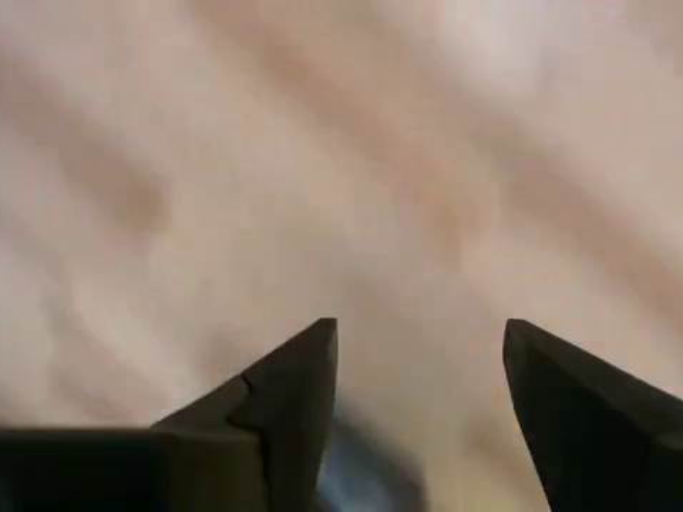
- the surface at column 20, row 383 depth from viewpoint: 347 millimeters
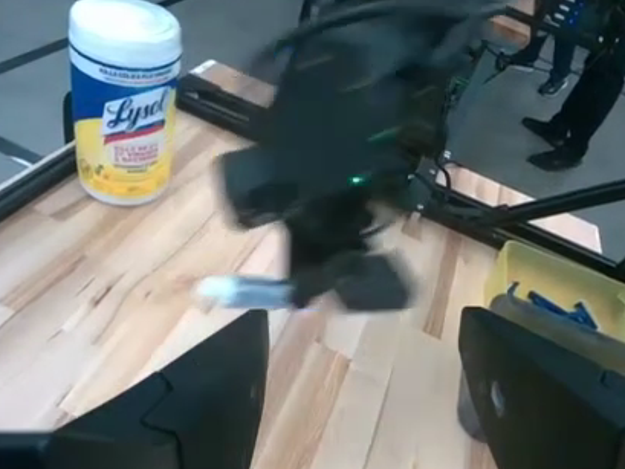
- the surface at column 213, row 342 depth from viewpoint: 86 millimeters
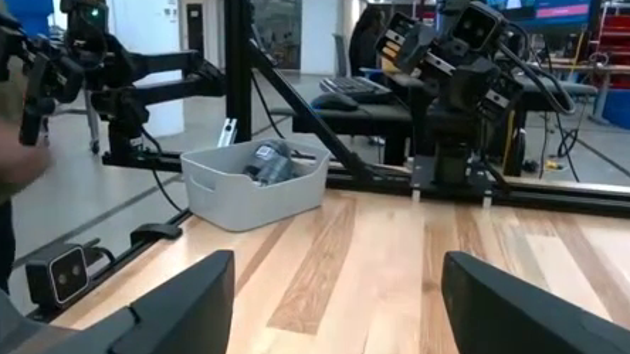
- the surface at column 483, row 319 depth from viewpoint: 87 millimeters
